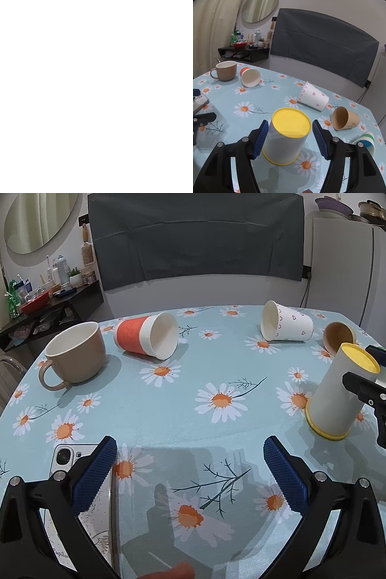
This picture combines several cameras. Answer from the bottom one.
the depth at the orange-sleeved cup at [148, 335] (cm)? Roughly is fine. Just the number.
23
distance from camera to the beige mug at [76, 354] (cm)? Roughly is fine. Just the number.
21
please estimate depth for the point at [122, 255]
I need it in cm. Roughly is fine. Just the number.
69
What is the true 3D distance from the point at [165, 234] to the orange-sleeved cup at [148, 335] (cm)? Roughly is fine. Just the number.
78
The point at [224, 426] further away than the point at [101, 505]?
Yep
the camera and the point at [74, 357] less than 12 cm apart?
Nope
